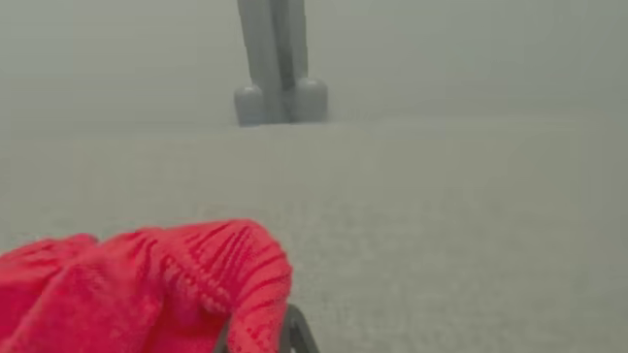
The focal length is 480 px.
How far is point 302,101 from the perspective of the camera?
0.61 m

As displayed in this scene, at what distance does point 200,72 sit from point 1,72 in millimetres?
275

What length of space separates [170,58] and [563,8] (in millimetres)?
421

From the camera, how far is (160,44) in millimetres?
579

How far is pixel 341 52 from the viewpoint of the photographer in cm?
57.4

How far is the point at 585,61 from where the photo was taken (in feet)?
1.76

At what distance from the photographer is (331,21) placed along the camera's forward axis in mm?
553

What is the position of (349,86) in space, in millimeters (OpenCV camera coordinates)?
(42, -104, 599)

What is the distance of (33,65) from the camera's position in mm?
616

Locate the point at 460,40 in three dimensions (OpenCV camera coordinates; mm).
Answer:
(152, -140, 544)

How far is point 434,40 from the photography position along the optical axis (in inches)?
21.59

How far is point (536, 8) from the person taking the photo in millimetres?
513

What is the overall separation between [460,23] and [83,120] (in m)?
0.49

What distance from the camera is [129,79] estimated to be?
0.61 metres

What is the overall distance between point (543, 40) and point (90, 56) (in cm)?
51.5

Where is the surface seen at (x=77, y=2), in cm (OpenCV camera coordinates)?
(-27.5, -20.3, 55.9)
